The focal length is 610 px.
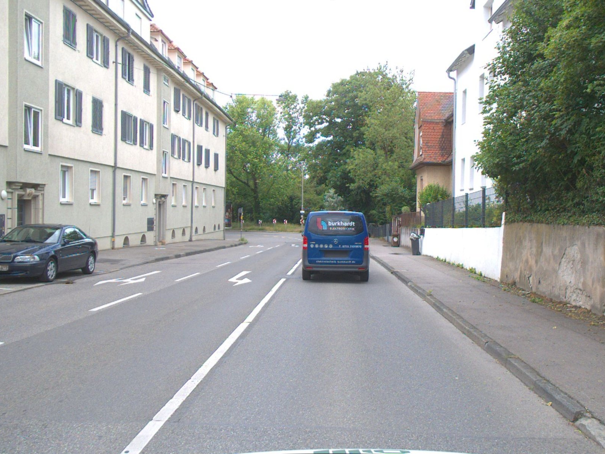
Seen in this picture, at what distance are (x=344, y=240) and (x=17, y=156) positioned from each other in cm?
1142

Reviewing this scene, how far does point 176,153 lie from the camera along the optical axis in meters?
41.0

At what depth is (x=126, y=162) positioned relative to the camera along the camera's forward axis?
30.9 metres

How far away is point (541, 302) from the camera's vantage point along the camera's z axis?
38.4ft

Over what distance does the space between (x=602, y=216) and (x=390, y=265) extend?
11.5 meters

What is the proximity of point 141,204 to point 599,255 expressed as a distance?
88.8 feet

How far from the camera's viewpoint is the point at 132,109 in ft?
104

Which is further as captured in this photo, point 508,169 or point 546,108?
point 508,169

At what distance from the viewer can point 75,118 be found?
2488 cm

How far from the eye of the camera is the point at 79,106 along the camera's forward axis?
24972 millimetres

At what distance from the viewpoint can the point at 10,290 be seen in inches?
562

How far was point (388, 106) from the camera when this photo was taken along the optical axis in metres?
53.4

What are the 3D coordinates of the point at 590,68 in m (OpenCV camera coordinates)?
(4.90, -2.57, 10.18)

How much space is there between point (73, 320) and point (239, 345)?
3460 millimetres

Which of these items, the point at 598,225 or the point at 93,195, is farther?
the point at 93,195

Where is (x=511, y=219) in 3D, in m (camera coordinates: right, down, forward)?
(5.34, -0.18, 15.40)

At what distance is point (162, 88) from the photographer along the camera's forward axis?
36186 millimetres

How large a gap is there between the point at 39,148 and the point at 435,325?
17.1 m

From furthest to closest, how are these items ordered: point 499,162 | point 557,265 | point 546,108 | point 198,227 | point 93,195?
point 198,227 → point 93,195 → point 499,162 → point 557,265 → point 546,108

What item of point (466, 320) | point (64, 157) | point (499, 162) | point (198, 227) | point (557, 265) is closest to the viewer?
point (466, 320)

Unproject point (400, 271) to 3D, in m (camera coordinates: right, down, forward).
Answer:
(3.08, 1.33, 19.05)

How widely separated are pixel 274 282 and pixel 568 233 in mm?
7632

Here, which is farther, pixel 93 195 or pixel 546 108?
pixel 93 195
